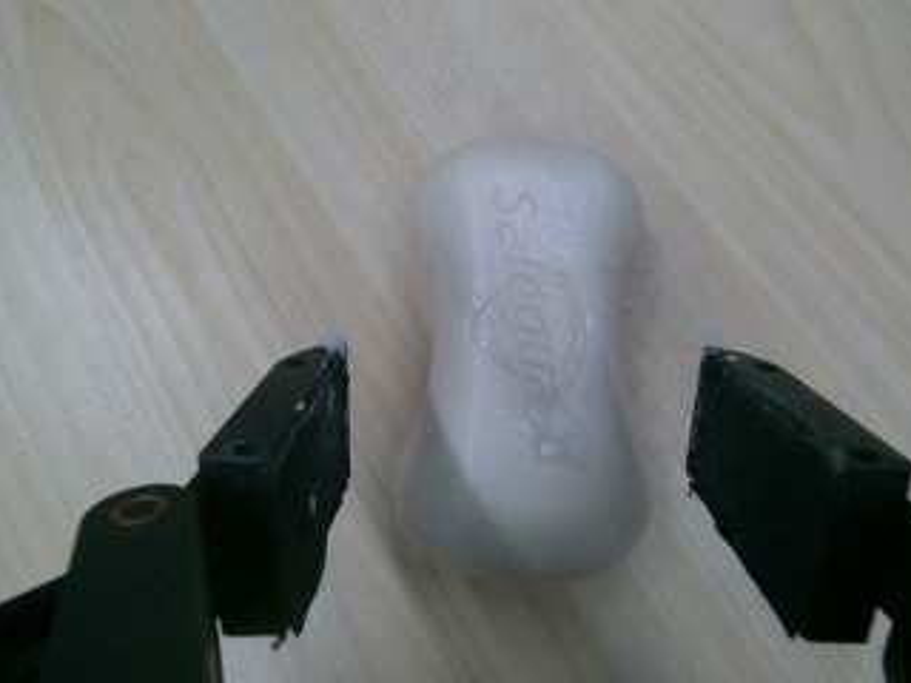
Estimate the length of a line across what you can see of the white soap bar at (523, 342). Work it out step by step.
True size ≈ 8.6 cm
Endpoints: (523, 143), (523, 573)
Size in the image = 573 - 143 = 430 px
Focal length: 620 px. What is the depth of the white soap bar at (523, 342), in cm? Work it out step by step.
Depth = focal length · true size / size in the image = 620 · 8.6 / 430 = 12.4 cm
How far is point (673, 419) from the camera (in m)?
0.15
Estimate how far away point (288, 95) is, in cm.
16.2
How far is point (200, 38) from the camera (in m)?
0.16
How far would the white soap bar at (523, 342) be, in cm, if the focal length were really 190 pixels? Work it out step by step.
Depth = focal length · true size / size in the image = 190 · 8.6 / 430 = 3.8 cm
